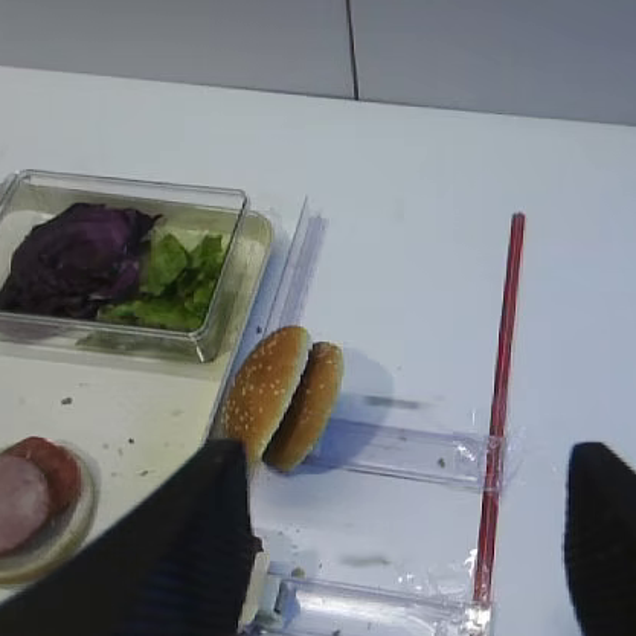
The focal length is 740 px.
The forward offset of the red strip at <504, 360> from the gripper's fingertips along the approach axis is 40 centimeters.
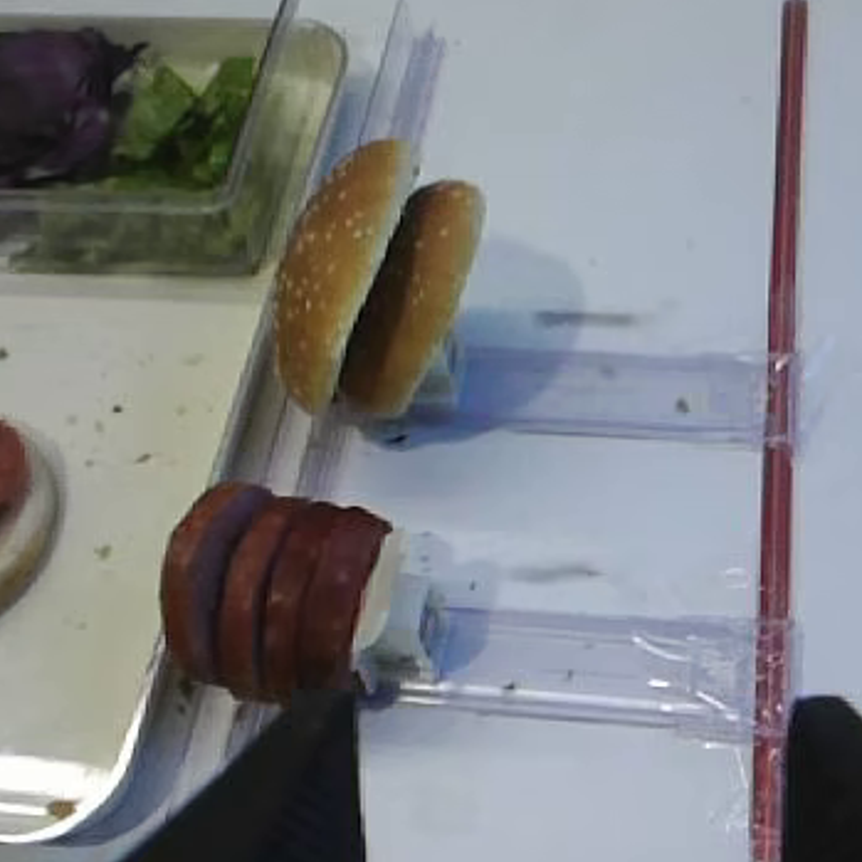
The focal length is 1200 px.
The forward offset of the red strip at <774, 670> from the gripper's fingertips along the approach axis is 24 centimeters.
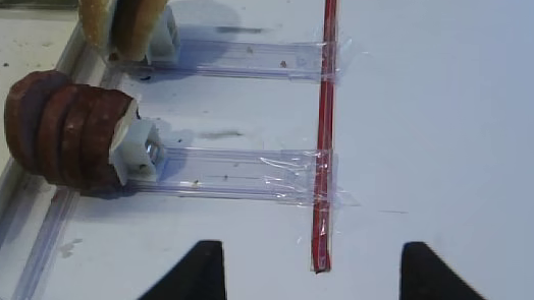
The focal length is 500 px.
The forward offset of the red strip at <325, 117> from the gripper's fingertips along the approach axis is 25 centimeters.
